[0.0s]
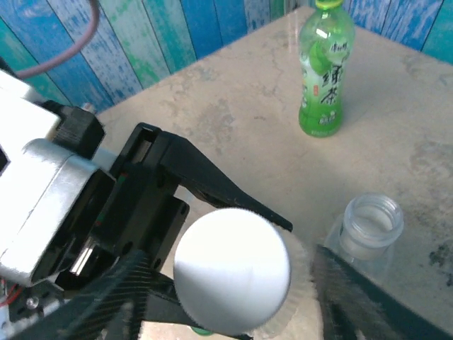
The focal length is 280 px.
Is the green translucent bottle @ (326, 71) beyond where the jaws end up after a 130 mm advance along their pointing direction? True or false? true
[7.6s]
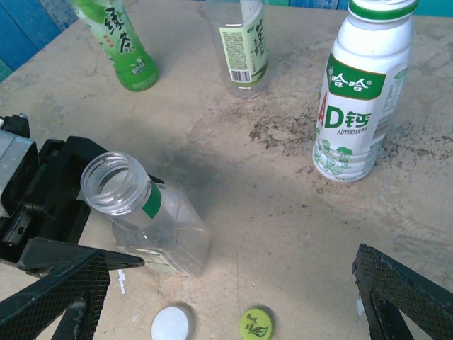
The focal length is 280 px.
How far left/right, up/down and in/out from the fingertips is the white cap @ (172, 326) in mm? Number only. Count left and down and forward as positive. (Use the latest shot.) [54, 179, 91]
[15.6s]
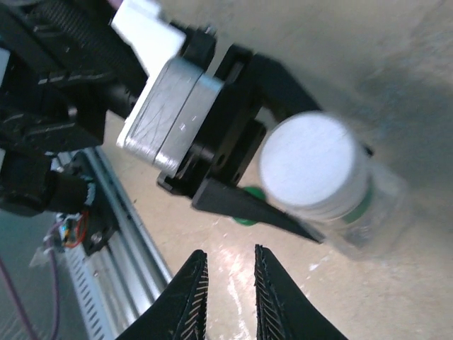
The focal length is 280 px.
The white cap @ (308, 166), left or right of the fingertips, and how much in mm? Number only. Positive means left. -29
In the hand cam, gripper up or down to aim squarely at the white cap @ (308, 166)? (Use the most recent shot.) up
